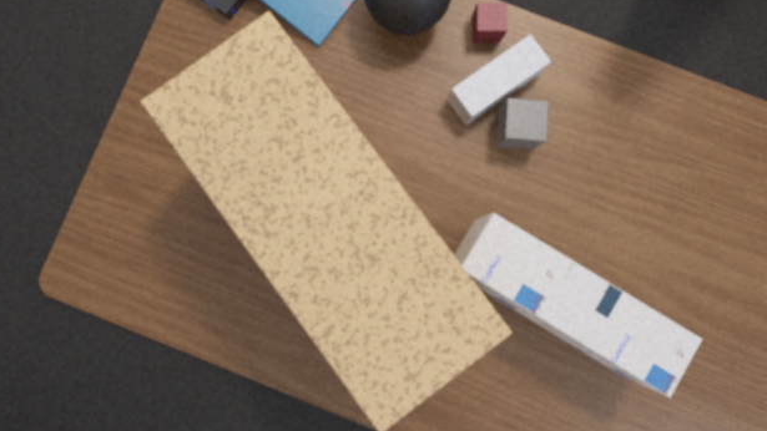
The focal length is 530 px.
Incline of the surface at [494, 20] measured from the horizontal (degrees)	0
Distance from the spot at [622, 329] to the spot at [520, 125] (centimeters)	15.5
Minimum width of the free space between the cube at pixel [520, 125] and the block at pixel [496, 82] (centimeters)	0.4
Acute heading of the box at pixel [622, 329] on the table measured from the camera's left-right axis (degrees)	32
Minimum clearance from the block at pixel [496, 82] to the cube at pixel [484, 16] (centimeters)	1.3
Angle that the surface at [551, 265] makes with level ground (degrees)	0
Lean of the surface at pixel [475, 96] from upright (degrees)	90
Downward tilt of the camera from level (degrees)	85
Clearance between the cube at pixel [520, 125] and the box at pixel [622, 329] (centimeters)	6.0
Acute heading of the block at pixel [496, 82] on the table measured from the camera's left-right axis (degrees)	35
